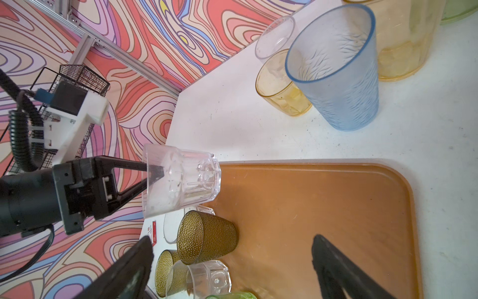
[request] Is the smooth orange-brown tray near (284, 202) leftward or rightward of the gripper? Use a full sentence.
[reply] The side of the gripper that the smooth orange-brown tray is on is the right.
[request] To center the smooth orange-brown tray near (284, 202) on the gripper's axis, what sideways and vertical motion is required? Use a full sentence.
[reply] The in-plane displacement from the gripper axis to the smooth orange-brown tray near (284, 202) amounts to 9.7cm right and 11.9cm down.
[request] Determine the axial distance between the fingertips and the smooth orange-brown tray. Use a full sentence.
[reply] In the gripper's forward direction, the gap from the tips to the smooth orange-brown tray measures 15.4cm.
